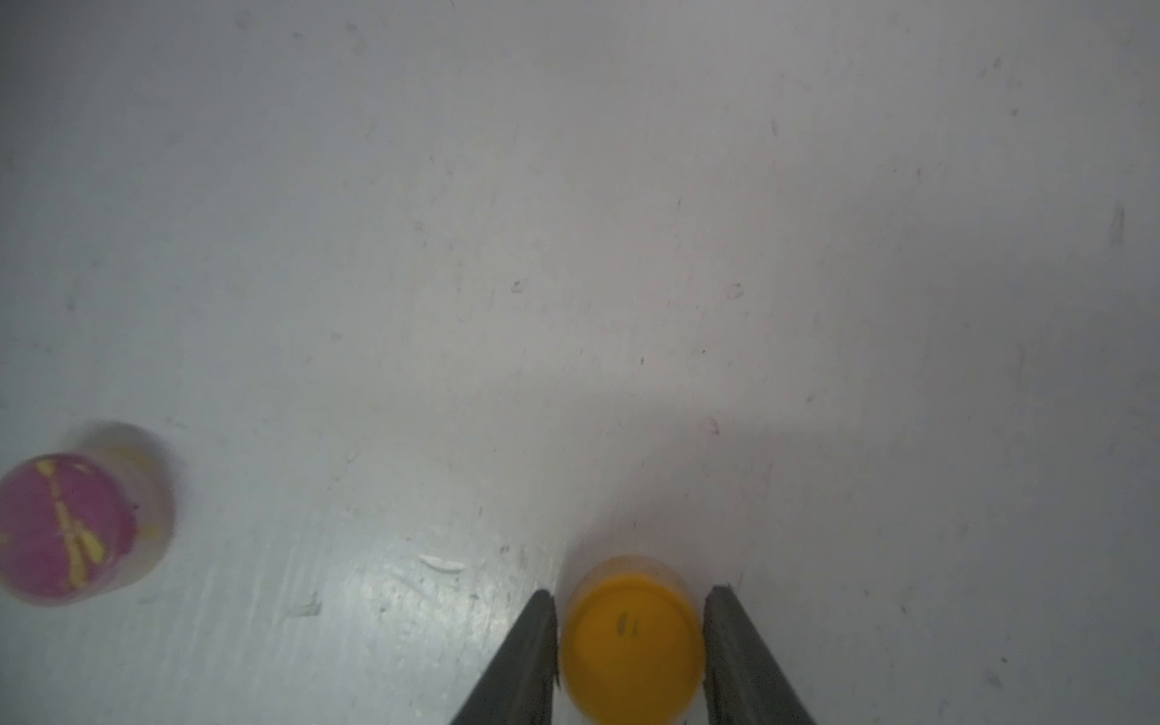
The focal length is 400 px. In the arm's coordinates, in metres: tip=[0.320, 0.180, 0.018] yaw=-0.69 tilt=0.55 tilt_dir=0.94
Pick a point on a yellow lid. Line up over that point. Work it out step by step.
Yellow lid: pixel (630, 645)
Spot straight below the gripper: (631, 613)
Gap right in the picture: about 0.000 m
Gap up in the picture: about -0.003 m
Picture right, in the arm's axes = (cos(yaw), sin(yaw)) = (cos(-0.69), sin(-0.69)) = (0.771, -0.637)
Picture up, in the arm's axes = (-sin(yaw), cos(yaw)) = (0.637, 0.771)
Move = gap right * picture right + gap up * picture up = 0.000 * (0.771, -0.637) + (-0.003) * (0.637, 0.771) = (-0.002, -0.002) m
Target = tip + move = (0.320, 0.180) + (-0.002, -0.002) = (0.318, 0.178) m
Distance to move = sqrt((-0.002)^2 + (-0.002)^2) = 0.003 m
Already lined up (within 0.02 m)? 0.003 < 0.02, so yes
